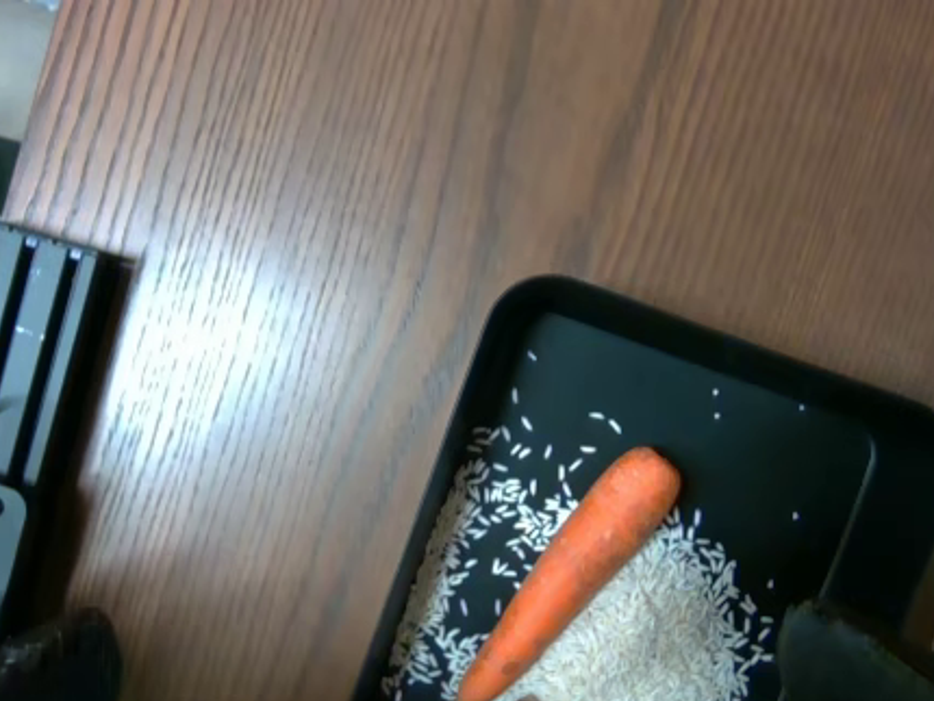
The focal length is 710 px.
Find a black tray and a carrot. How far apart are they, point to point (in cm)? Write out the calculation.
Black tray: pixel (819, 465), depth ≈ 29.8 cm
Carrot: pixel (615, 519), depth ≈ 27.7 cm
Offset in the image plane ≈ 9.4 cm
Depth offset = 29.8 - 27.7 = 2.1 cm
Straight-line distance = √(offset in the image plane² + depth offset²) = √(9.4² + 2.1²) = 9.6 cm
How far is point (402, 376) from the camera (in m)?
0.306
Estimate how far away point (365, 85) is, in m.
0.299
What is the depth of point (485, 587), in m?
0.307
